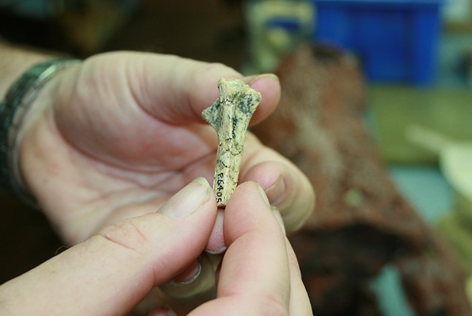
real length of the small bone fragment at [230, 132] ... 4.3cm
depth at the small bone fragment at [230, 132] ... 26.4cm
